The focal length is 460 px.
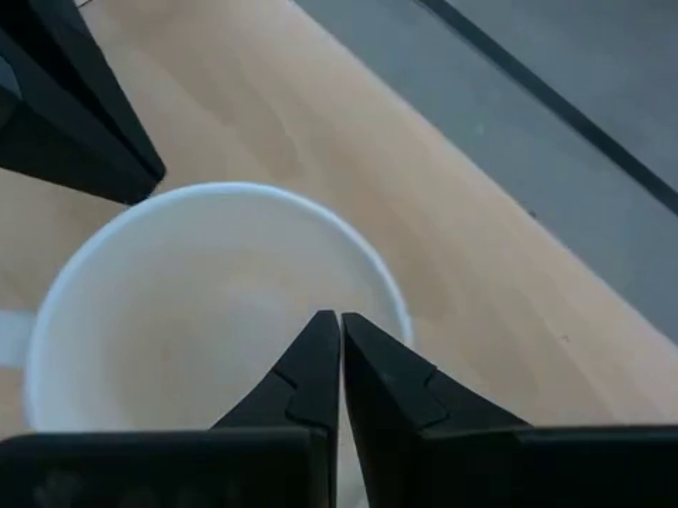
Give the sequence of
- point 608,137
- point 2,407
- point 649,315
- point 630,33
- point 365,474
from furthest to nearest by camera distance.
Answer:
point 630,33 > point 608,137 > point 649,315 > point 2,407 > point 365,474

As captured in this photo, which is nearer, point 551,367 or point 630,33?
point 551,367

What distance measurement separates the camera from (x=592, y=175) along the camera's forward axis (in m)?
1.52

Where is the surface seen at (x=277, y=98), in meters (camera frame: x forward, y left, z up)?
(0.227, 0.031, 0.078)

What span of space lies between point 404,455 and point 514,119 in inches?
64.07

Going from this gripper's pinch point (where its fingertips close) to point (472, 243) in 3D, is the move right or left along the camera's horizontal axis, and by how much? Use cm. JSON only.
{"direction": "right", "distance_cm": 6.1}

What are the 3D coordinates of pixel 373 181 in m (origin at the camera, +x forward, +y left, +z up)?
(0.224, -0.016, 0.035)

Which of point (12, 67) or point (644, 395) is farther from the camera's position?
point (644, 395)

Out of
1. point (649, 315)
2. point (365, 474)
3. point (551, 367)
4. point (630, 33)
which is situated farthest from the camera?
point (630, 33)

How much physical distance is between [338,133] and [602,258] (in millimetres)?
1446

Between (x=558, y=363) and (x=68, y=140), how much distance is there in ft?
0.69

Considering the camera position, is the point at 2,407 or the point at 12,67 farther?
the point at 2,407

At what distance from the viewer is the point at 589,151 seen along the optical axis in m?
1.54

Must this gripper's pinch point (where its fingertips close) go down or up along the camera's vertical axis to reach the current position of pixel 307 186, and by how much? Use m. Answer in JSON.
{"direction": "up", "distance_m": 0.050}

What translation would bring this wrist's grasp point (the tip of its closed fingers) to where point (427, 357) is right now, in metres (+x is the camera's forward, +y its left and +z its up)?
(0.095, -0.036, -0.027)

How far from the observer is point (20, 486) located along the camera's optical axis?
0.108 ft

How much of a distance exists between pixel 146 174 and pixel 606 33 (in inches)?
80.81

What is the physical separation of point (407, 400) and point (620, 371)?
0.20 m

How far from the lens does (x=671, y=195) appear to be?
1.56 m

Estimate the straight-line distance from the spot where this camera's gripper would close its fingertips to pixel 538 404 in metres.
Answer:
0.14

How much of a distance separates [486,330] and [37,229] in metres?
0.32

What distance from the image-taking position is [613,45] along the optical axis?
1.71 metres

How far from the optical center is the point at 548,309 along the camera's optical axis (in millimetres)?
222

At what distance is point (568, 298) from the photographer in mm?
225

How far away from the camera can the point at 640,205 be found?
1.52m

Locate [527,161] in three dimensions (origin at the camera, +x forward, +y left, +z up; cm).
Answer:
(148.2, -58.9, 29.1)

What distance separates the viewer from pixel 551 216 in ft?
4.73
